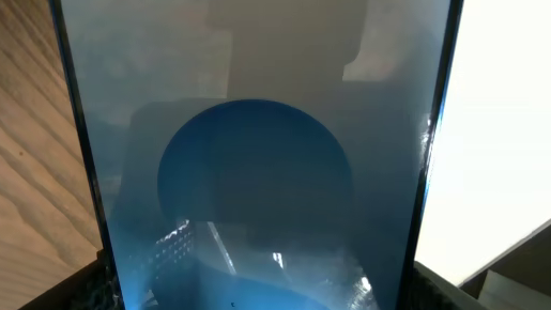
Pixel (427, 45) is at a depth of 6.7 centimeters.
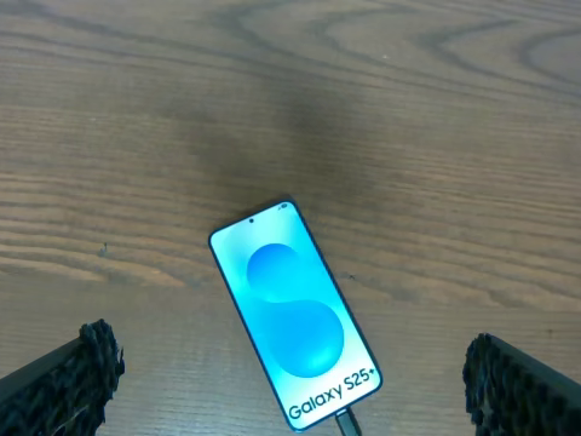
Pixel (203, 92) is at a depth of 35.0 centimeters.
